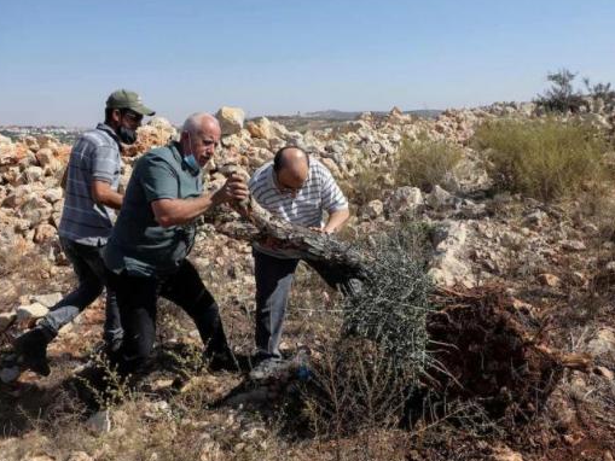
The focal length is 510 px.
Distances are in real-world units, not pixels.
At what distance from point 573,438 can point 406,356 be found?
2.92 ft

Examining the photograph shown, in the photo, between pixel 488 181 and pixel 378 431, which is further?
pixel 488 181

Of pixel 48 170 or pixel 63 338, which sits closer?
pixel 63 338

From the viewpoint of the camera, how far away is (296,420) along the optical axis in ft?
8.67

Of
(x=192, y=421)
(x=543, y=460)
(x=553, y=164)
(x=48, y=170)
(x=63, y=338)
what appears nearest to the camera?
(x=543, y=460)

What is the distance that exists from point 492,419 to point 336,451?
30.9 inches

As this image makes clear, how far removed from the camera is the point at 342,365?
2.53 m

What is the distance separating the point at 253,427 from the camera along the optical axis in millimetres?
2593

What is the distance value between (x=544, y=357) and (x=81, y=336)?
3.10 meters

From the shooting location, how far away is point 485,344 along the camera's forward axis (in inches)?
93.4

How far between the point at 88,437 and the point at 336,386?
1281mm

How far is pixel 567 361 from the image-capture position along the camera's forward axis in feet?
7.48

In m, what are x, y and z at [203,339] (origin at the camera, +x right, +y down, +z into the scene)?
(-0.64, 0.67, 3.14)

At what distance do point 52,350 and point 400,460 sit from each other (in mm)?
2560

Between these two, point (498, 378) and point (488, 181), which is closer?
point (498, 378)

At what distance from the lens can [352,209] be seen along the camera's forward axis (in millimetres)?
6050

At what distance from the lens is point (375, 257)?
266cm

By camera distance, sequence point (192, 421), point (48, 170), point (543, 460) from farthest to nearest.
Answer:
point (48, 170), point (192, 421), point (543, 460)

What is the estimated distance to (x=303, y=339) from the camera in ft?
11.3

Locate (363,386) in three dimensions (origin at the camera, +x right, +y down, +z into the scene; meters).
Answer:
(0.28, 0.77, 2.50)

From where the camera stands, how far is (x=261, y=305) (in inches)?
119

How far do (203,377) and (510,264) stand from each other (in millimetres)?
2706

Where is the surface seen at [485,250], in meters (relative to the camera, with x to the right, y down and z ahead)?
(1.61, 0.18, 4.53)
